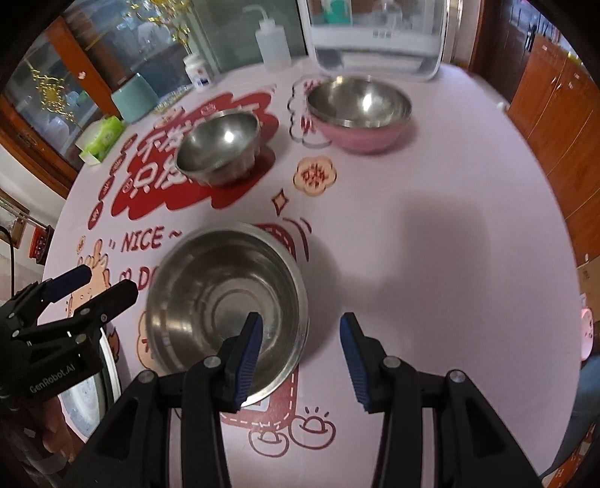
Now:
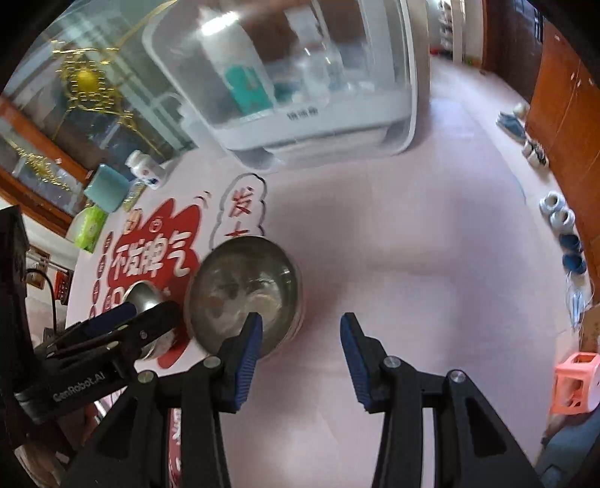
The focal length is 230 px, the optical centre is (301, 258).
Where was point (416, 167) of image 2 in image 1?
[440, 88]
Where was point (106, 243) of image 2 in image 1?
[126, 145]
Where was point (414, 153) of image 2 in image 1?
[437, 82]
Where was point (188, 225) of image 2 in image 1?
[256, 101]
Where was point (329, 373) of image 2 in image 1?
[425, 175]
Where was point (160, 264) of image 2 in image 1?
hidden
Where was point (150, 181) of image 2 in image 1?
[201, 81]
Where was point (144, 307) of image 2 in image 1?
[220, 136]
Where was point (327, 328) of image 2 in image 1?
[413, 148]
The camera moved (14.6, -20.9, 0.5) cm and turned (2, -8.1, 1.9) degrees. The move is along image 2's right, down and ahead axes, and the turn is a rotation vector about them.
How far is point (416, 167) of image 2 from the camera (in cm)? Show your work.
In image 1: (440, 88)
Lens distortion: too large to triangulate
Depth ≈ 25.5 cm
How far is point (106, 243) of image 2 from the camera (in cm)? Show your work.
In image 1: (126, 145)
Lens distortion: too large to triangulate
Depth ≈ 45.1 cm
